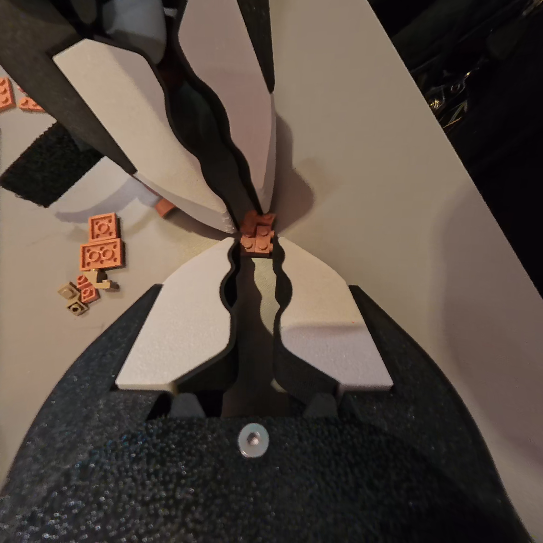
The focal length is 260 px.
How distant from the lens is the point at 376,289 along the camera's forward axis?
5.60 inches

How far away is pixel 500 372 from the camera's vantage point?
13.4 centimetres

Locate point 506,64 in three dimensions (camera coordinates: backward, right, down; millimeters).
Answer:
(-131, 115, -102)

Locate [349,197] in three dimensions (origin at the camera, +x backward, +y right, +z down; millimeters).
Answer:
(-151, 44, -43)

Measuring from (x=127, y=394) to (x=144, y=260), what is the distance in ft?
0.34

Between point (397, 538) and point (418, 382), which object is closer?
point (397, 538)

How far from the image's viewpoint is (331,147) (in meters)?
0.16

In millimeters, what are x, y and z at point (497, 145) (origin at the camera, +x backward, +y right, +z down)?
(-147, 122, -69)

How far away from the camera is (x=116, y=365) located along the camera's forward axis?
0.214ft

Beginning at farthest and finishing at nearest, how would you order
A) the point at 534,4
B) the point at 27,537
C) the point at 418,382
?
the point at 534,4 > the point at 418,382 > the point at 27,537

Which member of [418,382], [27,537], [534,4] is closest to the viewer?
[27,537]

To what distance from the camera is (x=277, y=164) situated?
156 mm

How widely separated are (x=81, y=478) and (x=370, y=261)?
138 mm

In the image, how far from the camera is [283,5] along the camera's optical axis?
0.18m

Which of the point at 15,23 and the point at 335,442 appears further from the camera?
the point at 15,23

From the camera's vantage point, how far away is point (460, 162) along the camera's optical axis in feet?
0.50

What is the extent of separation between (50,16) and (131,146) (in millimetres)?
40

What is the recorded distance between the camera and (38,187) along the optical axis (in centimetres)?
12.5

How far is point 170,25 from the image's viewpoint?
0.343 feet

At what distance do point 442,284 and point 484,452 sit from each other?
10.3 cm

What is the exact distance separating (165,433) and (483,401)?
5.85 inches

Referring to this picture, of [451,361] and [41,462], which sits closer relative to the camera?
[41,462]
